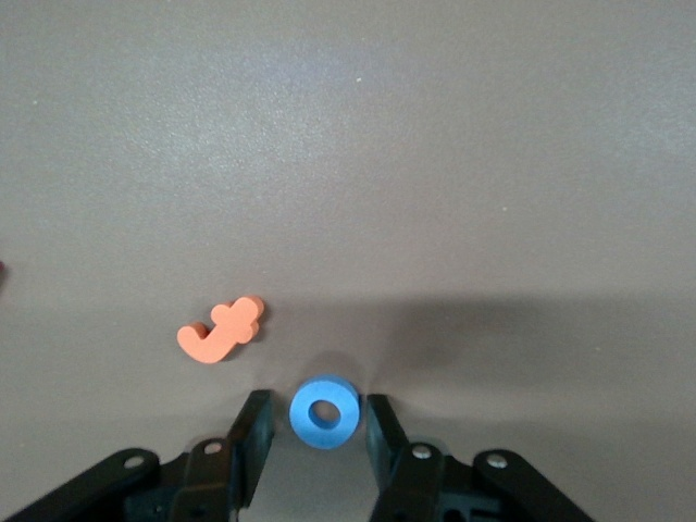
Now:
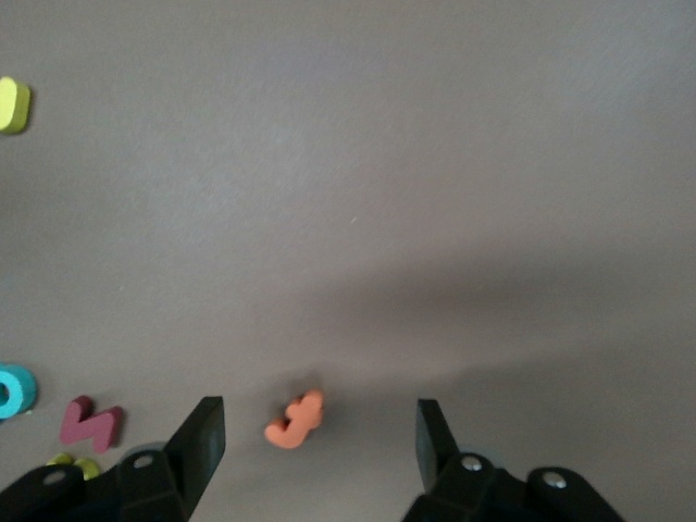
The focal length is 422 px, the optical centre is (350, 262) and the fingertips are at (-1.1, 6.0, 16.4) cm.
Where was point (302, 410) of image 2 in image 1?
[233, 316]
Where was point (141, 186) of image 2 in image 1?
out of view
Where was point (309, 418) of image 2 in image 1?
[239, 329]
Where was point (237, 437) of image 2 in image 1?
[142, 333]
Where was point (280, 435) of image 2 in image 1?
[196, 343]
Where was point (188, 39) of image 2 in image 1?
out of view
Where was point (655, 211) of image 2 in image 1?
out of view
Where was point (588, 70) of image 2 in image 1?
out of view
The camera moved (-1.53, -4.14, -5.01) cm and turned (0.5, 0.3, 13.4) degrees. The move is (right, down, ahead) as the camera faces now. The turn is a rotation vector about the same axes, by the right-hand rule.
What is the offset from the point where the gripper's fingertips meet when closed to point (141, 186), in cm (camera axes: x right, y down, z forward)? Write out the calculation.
Match in image 1: out of view, so can't triangulate
Depth ≈ 20.1 cm
Right of the camera = (x - centre x) × depth / focal length = (141 - 350) × 20.1 / 422 = -10.0 cm
Down from the camera = (y - centre y) × depth / focal length = (186 - 262) × 20.1 / 422 = -3.6 cm
From the fingertips = (right, down, depth) - fingertips = (-10.0, -3.6, 20.1) - (-1.1, 6.0, 16.4) = (-8.9, -9.6, 3.7) cm
If I closed now, would that point be between the fingertips? no
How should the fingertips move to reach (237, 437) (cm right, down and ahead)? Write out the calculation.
Match in image 1: (142, 333)
Lens distortion: small
With the camera's turn undone = (142, 333) rotated by (-0.5, -0.3, -13.4) degrees = (162, 384)
Parallax in x = 162 - 237 = -75 px
Pixels from centre = 162 - 350 = -188 px
Depth = (focal length × move right - pixels from centre × move ahead) / parallax = (422 × (-1.53) - (-188) × (-5.01)) / (-75) = (-645.66 - 941.88) / (-75) = -1587.54 / (-75) = 21.2 cm
Right of the camera = (x - centre x) × depth / focal length = (237 - 350) × 21.2 / 422 = -5.7 cm
Down from the camera = (y - centre y) × depth / focal length = (437 - 262) × 21.2 / 422 = 8.8 cm
From the fingertips = (right, down, depth) - fingertips = (-5.7, 8.8, 21.2) - (-1.1, 6.0, 16.4) = (-4.6, 2.8, 4.8) cm
If I closed now, would that point be between the fingertips? no
